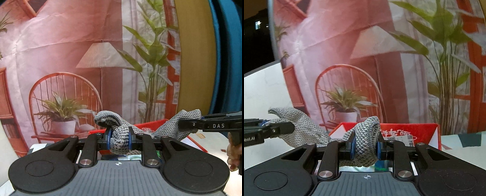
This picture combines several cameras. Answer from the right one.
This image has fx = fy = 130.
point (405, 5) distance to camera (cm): 44.1
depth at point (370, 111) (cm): 69.9
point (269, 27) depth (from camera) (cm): 104.1
